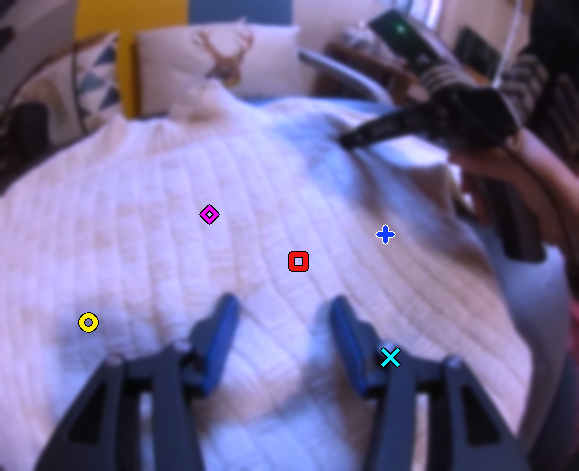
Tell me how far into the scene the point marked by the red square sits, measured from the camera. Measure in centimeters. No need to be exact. 14 centimeters
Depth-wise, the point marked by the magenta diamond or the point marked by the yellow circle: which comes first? The point marked by the yellow circle
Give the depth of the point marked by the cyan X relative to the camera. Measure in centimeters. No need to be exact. 7 centimeters
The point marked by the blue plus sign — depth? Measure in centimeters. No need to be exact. 16 centimeters
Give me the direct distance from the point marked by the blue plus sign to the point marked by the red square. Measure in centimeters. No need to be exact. 7 centimeters
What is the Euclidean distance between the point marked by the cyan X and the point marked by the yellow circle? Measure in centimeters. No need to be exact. 14 centimeters
